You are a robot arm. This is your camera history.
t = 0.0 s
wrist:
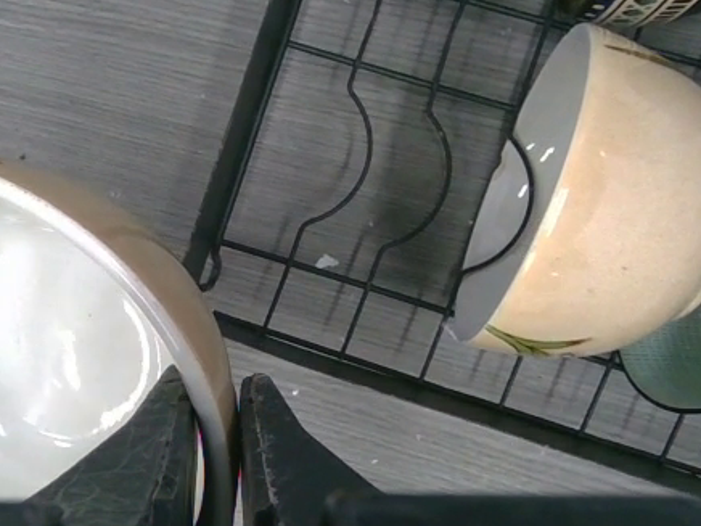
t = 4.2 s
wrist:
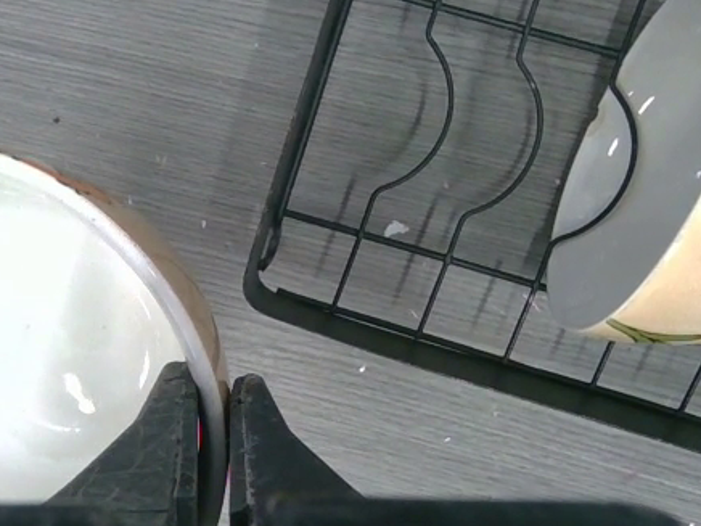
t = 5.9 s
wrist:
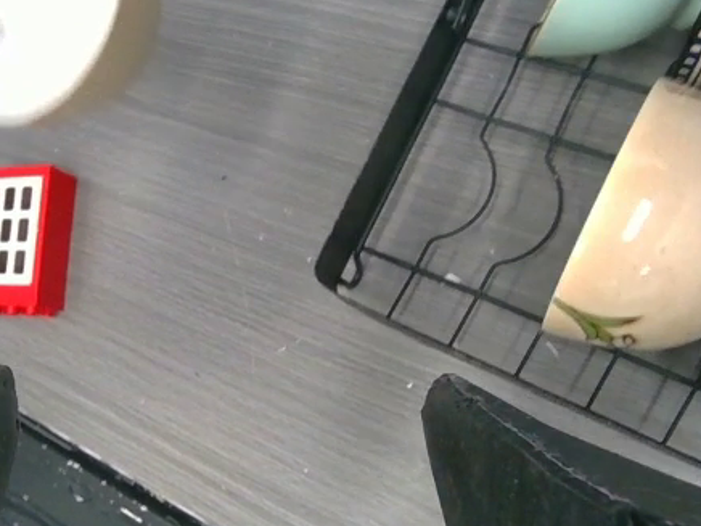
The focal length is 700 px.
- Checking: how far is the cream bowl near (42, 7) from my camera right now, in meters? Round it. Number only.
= 0.30
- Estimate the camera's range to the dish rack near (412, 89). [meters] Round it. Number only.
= 0.36
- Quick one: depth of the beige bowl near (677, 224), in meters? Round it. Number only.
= 0.27
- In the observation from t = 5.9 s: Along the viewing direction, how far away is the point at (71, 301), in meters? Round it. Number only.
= 0.45
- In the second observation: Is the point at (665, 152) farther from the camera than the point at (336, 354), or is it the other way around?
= point at (336, 354)
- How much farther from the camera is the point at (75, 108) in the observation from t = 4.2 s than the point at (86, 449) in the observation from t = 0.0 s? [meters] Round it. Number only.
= 0.13
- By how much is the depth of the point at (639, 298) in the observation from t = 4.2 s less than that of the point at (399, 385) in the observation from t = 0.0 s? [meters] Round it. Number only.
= 0.13
